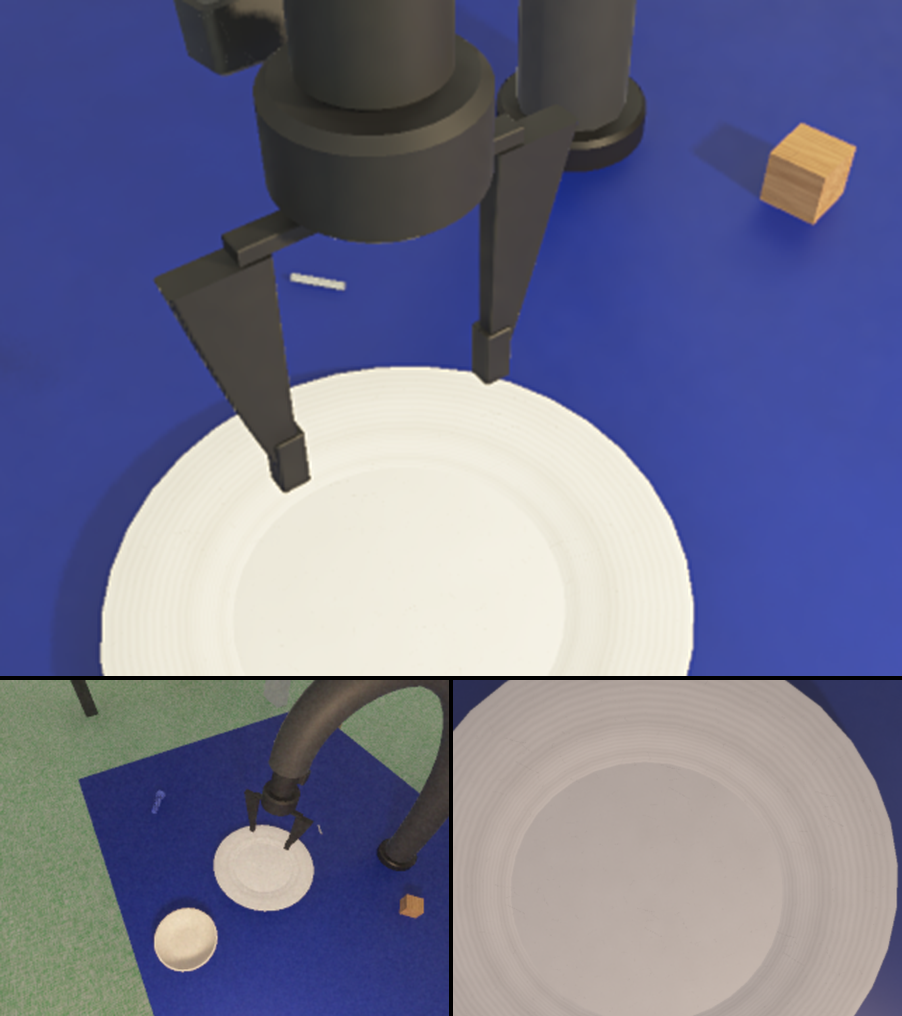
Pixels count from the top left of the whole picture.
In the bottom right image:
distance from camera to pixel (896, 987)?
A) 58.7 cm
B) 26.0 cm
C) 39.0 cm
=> B
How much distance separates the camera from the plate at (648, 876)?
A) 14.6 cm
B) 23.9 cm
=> B
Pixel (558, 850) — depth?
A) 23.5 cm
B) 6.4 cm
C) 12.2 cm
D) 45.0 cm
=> A
